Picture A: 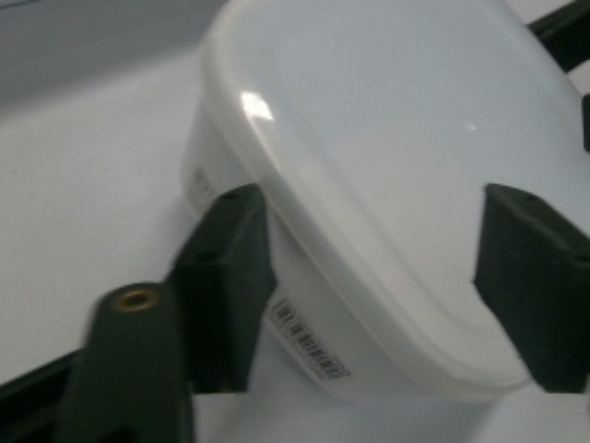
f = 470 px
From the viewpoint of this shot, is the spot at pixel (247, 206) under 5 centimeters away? no
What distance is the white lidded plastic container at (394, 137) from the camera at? It's about 12.4 centimeters away.
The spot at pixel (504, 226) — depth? Maybe 8.7 centimeters.
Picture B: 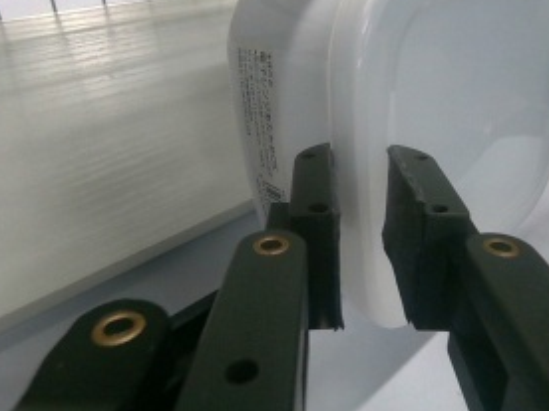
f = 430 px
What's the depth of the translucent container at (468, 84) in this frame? 13.9 centimeters from the camera.
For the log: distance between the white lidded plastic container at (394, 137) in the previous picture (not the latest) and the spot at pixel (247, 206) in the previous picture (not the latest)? 4.9 centimeters or so.
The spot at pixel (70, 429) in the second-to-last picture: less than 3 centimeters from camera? no
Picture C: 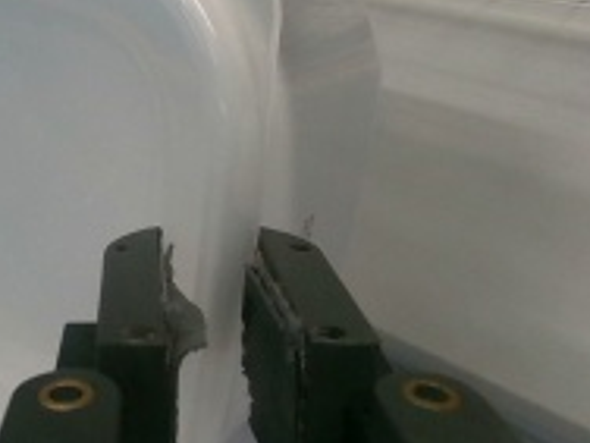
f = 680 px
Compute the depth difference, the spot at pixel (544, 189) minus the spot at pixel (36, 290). By about 6.8 centimeters.
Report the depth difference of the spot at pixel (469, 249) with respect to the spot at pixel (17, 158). By about 7.1 centimeters.
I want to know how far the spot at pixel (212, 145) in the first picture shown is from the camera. 11.9 centimeters from the camera.
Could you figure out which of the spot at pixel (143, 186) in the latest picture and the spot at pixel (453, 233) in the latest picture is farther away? The spot at pixel (453, 233) in the latest picture, I'd say.
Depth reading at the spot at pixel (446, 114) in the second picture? About 13.9 centimeters from the camera.
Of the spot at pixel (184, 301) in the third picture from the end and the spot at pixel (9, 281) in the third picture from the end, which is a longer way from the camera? The spot at pixel (9, 281) in the third picture from the end is further away.
